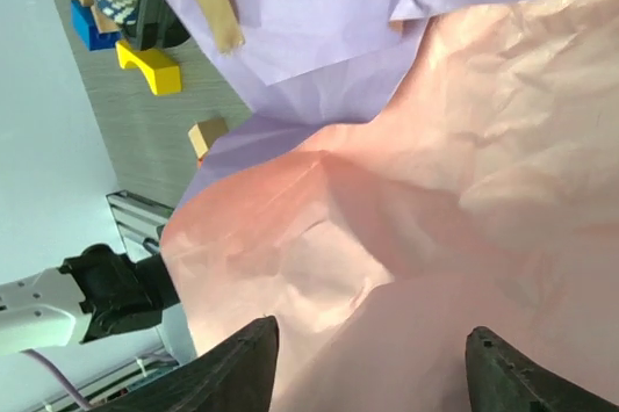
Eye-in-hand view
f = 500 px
| fingertips to the wooden block near (204, 127) along approach axis (centimetres) | 28 |
| end effector lateral offset to the wooden block near (204, 127) (centimetres) | 15 to the left |
